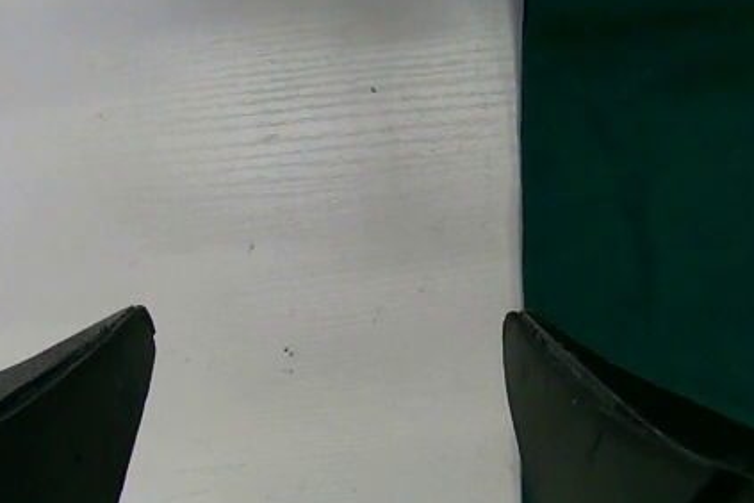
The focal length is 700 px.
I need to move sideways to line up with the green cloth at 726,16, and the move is one hundred sixteen millimetres to the right.
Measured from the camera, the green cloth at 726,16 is two hundred nine millimetres away.
